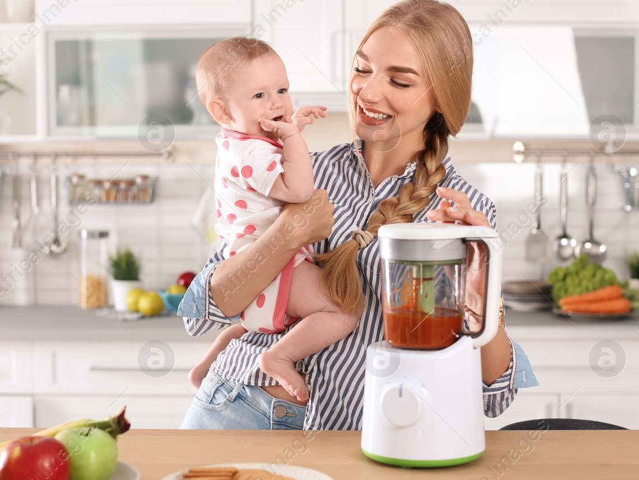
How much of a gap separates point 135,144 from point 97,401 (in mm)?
1044

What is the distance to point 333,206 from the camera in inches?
52.0

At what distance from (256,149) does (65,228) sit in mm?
1995

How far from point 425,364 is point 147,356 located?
1.72 meters

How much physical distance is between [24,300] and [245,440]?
7.32 ft

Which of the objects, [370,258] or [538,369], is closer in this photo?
[370,258]

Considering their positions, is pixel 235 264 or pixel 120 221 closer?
pixel 235 264

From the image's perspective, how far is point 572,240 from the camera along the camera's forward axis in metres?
3.14

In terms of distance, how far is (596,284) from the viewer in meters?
2.76

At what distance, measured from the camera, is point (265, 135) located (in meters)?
1.41

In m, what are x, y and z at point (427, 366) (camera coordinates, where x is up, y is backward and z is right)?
(-0.16, -1.03, 0.14)

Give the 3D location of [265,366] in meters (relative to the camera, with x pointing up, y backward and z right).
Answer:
(-0.20, -1.27, -0.09)

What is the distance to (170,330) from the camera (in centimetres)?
257

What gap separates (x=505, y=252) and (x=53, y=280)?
1768mm

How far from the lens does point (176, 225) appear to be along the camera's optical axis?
3.16m

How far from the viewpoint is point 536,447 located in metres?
1.17

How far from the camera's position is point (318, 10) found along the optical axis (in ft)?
9.12

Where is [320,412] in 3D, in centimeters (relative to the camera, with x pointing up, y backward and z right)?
(-27, -129, 0)

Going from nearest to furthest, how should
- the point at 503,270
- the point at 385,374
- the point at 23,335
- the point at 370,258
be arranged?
1. the point at 385,374
2. the point at 370,258
3. the point at 23,335
4. the point at 503,270

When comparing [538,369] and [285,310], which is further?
[538,369]

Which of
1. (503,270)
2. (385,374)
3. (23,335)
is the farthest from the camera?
(503,270)

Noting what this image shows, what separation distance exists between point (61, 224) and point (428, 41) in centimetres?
220

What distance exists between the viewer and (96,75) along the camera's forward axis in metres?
2.81
